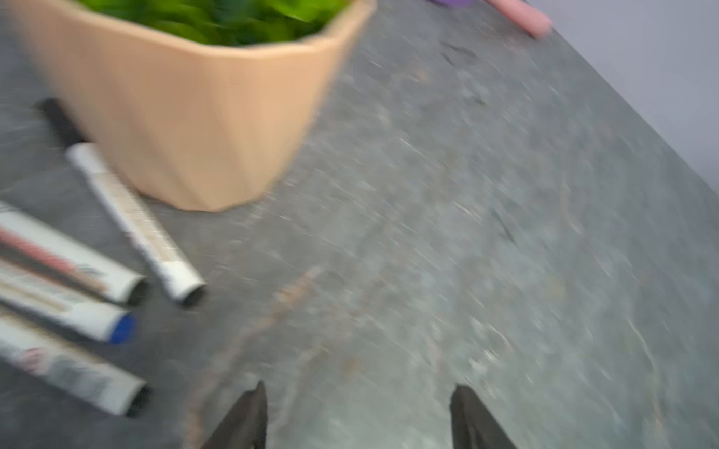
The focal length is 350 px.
Hey, which is nearer the camera, point (667, 361) or point (216, 83)? Point (216, 83)
Point (242, 340) is less than 400 mm from camera, true? Yes
Give me the depth of point (665, 384). 274 mm
Which is more close to camera, point (104, 423) or point (544, 445)? Point (104, 423)
Checking: how far is point (665, 176) from my camera right now? 421 mm
Any idea how far point (104, 423) is from point (667, 361)? 378 mm
Point (665, 384) to point (665, 176), how far? 258 mm
